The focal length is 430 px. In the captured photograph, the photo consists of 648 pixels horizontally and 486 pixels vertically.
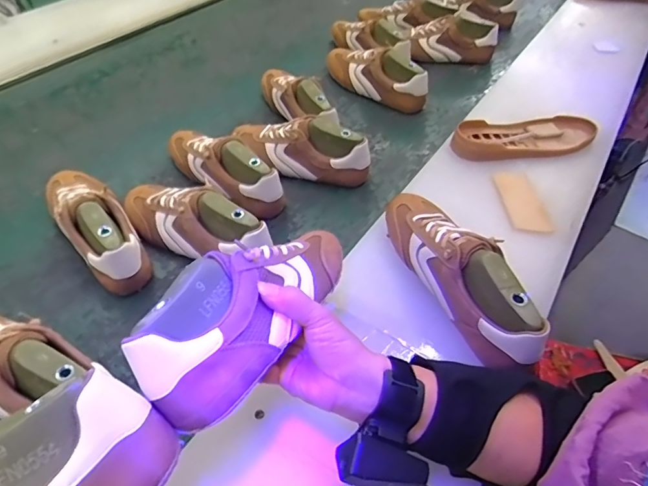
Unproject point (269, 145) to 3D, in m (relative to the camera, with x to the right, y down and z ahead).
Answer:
(-0.096, -0.173, 0.761)

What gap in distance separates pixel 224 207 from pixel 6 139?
0.528 metres

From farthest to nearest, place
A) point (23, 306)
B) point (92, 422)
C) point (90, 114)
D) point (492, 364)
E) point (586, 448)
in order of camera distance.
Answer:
1. point (90, 114)
2. point (23, 306)
3. point (492, 364)
4. point (586, 448)
5. point (92, 422)

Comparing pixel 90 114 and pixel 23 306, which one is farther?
pixel 90 114

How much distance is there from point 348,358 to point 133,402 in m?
0.158

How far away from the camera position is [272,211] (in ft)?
2.255

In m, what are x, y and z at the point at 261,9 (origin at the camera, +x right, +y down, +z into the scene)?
(-0.192, -0.713, 1.316)

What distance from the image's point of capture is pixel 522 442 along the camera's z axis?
357mm

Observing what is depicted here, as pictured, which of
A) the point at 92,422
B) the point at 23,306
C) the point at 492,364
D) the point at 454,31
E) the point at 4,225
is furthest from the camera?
the point at 454,31

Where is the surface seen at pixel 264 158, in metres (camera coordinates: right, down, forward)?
(-0.107, -0.152, 0.771)

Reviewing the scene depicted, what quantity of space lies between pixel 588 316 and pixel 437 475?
2.121 feet

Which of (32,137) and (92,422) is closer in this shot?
(92,422)

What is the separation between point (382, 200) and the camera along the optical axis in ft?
2.340

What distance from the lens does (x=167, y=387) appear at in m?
0.287

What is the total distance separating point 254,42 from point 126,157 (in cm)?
53.1

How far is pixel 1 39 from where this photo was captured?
3.256 feet

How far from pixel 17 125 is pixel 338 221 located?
665 millimetres

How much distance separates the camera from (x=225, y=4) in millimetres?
1321

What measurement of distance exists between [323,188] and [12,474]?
1.882 feet

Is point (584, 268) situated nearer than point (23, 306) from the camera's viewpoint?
No

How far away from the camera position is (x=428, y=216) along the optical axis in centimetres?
53.9

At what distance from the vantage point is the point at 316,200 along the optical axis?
726 mm

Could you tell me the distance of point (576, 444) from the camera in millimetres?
318
